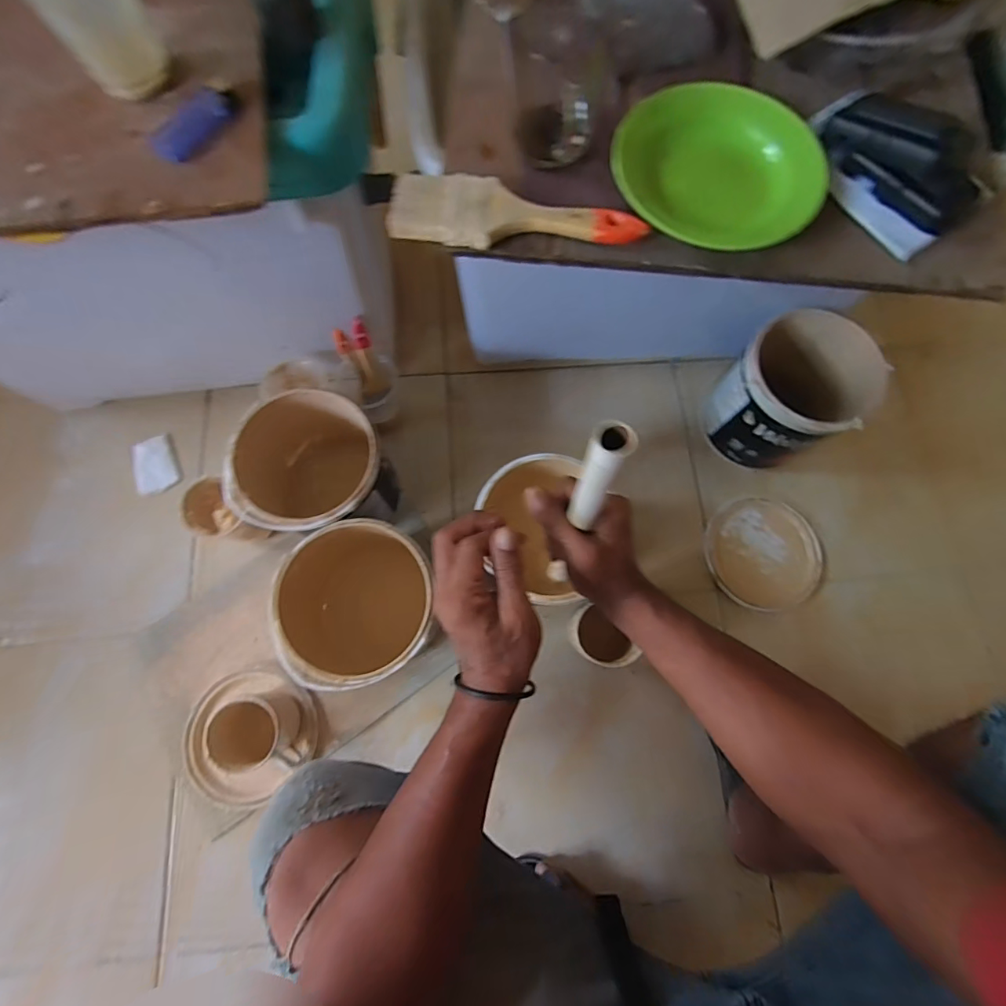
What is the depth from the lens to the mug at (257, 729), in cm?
62.0
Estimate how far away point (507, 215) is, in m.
0.386
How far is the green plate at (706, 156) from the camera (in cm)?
40.5
